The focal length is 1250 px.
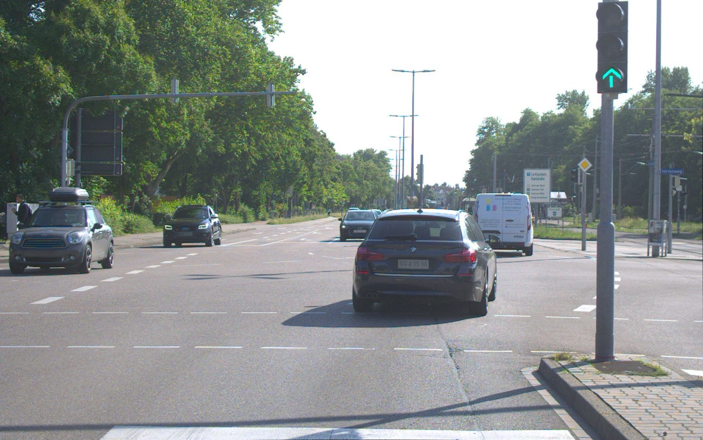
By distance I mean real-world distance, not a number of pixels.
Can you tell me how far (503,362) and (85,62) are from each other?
44.8 meters

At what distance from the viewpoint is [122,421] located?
8735 mm

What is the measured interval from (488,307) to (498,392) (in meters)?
6.71

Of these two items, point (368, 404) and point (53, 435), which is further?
point (368, 404)

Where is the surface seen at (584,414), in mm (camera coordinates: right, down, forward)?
(1739, 1455, 9247)

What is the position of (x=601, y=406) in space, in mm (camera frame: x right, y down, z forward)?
(1771, 1330, 8829)

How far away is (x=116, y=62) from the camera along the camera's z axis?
167 ft

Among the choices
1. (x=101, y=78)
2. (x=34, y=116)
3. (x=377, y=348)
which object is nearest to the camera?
(x=377, y=348)

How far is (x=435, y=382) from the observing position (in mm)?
10700

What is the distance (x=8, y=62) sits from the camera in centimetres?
4384

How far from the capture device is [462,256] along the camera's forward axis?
1619 cm

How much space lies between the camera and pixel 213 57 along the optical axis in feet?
181

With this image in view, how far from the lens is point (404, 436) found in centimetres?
822

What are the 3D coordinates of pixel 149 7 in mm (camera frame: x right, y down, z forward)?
(-9365, -9684, 58867)

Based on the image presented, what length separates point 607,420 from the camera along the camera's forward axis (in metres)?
8.43

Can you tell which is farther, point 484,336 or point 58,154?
point 58,154

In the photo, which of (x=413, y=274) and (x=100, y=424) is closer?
(x=100, y=424)

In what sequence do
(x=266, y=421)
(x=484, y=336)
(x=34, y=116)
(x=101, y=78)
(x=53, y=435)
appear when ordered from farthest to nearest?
(x=101, y=78)
(x=34, y=116)
(x=484, y=336)
(x=266, y=421)
(x=53, y=435)

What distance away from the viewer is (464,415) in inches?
360

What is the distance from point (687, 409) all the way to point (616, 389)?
99 cm

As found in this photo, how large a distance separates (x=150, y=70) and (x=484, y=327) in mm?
34082

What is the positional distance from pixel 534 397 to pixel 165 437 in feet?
10.6

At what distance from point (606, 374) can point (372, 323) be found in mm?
5954
